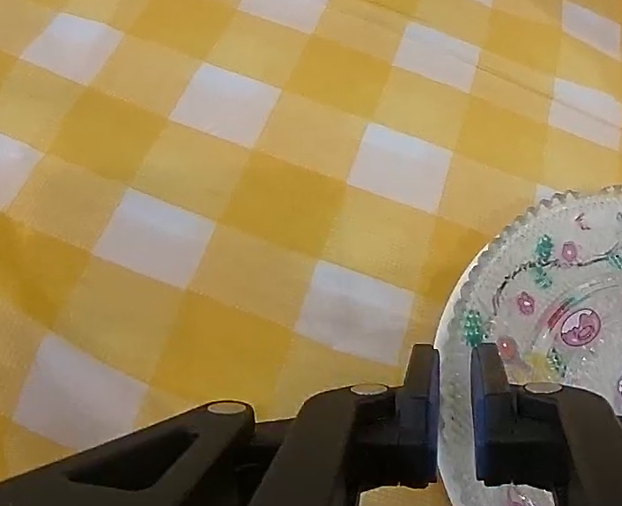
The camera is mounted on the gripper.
<question>Length of the straight line joining the spot at pixel 398,241 and the spot at pixel 347,149? Measure in cm.</question>
<answer>3.6 centimeters</answer>
<question>How far back from the lens is the spot at pixel 347,149? Measure in cm.</question>
<answer>21.2 centimeters</answer>
<question>Estimate the distance from the camera to the spot at pixel 588,116. Measure in cm.</question>
<answer>23.4 centimeters</answer>
<question>Tell me how far into the scene the spot at pixel 68,257 sits, measured from the camera. Measure in cm.</question>
<answer>18.3 centimeters</answer>
<question>dist the spot at pixel 588,116 to the spot at pixel 68,257? Measure in cm.</question>
<answer>19.2 centimeters</answer>
<question>How much is the distance from the spot at pixel 107,145 to the spot at pixel 197,117? Measure in cm.</question>
<answer>3.1 centimeters</answer>
